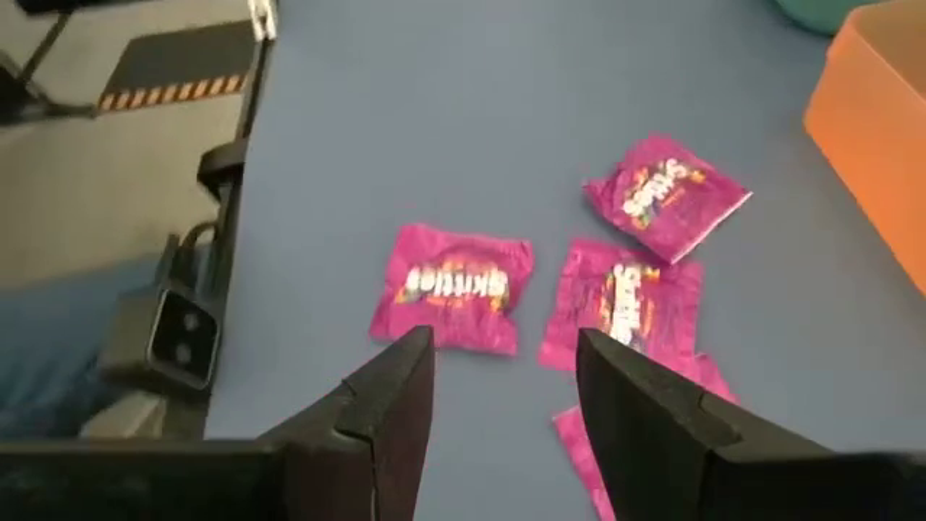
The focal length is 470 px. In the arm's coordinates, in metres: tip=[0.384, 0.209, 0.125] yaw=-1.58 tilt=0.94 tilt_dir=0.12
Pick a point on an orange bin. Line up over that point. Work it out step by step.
Orange bin: at (865, 110)
Spot straight below the gripper: (539, 452)
Offset right in the picture ≈ 0.190 m
Offset up in the picture ≈ 0.160 m
Picture right, in the arm's axes = (cos(yaw), sin(yaw)) = (cos(-1.58), sin(-1.58)) = (-0.009, -1.000)
Picture up, in the arm's axes = (-sin(yaw), cos(yaw)) = (1.000, -0.009)
Move = offset right * picture right + offset up * picture up = 0.190 * (-0.009, -1.000) + 0.160 * (1.000, -0.009) = (0.158, -0.191) m
New position = tip + move = (0.384, 0.209) + (0.158, -0.191) = (0.542, 0.018) m
Length of the move = sqrt(0.158^2 + (-0.191)^2) = 0.248 m
Lined up before moving (within 0.02 m)? 0.248 >= 0.02, so no
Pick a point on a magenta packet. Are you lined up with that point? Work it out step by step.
Magenta packet: at (457, 274)
Spot straight below the gripper: (539, 452)
Offset right in the picture ≈ -0.037 m
Offset up in the picture ≈ 0.094 m
Picture right, in the arm's axes = (cos(yaw), sin(yaw)) = (cos(-1.58), sin(-1.58)) = (-0.009, -1.000)
Picture up, in the arm's axes = (-sin(yaw), cos(yaw)) = (1.000, -0.009)
Move = offset right * picture right + offset up * picture up = -0.037 * (-0.009, -1.000) + 0.094 * (1.000, -0.009) = (0.094, 0.036) m
New position = tip + move = (0.384, 0.209) + (0.094, 0.036) = (0.478, 0.245) m
Length of the move = sqrt(0.094^2 + 0.036^2) = 0.101 m
Lined up (within 0.02 m)? 0.101 >= 0.02, so no
